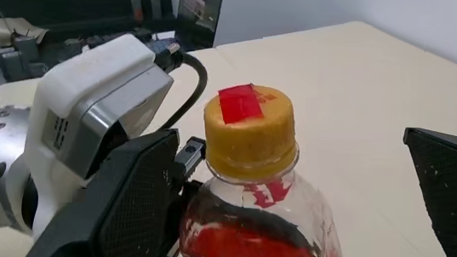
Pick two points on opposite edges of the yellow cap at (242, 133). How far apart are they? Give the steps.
Real size ≈ 2.6 cm
Edges: (206, 137), (294, 129)
Size in pixels = √((294 - 206)² + (137 - 129)²) = 88 px
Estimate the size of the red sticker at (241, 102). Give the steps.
Real size ≈ 1.1 cm
Edges: (220, 107), (257, 99)
Size in pixels = √((257 - 220)² + (107 - 99)²) = 38 px
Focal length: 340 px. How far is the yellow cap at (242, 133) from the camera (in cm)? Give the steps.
Depth = focal length × real size / size in pixels = 340 × 2.6 / 88 = 10.0 cm
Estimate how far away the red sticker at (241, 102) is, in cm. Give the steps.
Depth = focal length × real size / size in pixels = 340 × 1.1 / 38 = 9.8 cm
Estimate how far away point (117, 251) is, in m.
0.062
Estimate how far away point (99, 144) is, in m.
0.112
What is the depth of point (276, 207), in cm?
11.2
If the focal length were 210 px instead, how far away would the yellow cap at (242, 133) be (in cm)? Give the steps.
Depth = focal length × real size / size in pixels = 210 × 2.6 / 88 = 6.2 cm
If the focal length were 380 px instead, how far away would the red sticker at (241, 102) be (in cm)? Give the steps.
Depth = focal length × real size / size in pixels = 380 × 1.1 / 38 = 11.0 cm
